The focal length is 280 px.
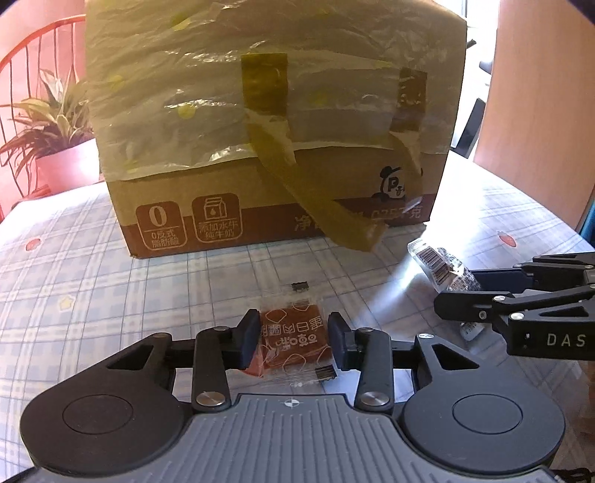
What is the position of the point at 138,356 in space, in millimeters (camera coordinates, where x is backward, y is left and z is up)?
(-79, 52, -36)

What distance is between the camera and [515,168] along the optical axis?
16.26 inches

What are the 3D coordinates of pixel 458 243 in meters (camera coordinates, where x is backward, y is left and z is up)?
(-0.243, -0.168, 0.007)

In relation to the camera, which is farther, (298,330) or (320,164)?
(320,164)

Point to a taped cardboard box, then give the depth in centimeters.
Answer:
[275, 126], 16.6 centimeters

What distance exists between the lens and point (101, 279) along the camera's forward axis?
192mm

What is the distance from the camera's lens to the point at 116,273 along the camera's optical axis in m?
0.199

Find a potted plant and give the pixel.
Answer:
[56, 138]

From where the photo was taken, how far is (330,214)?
16.6 cm

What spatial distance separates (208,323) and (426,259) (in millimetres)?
158

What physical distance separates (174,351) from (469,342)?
179 mm

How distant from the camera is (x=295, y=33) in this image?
13.1cm

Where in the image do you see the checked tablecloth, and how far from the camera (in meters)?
(93, 282), 0.189 meters

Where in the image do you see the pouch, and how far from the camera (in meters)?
[443, 269], 0.173 meters

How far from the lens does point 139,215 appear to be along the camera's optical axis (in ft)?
0.605

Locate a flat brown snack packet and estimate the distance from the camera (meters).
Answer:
(296, 340), 0.145 meters

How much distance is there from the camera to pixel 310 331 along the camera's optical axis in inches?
5.79

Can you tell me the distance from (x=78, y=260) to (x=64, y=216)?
127 mm

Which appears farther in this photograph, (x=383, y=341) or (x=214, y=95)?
(x=214, y=95)

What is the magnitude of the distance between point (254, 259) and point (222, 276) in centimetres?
3.1

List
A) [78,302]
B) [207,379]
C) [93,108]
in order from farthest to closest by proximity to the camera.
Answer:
[78,302]
[93,108]
[207,379]

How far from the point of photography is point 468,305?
13.8cm
